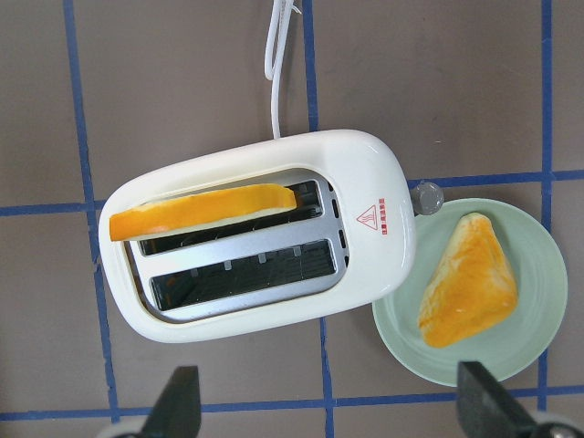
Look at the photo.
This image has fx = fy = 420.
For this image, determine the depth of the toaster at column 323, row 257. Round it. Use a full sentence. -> The camera sees the toaster at a depth of 32 cm.
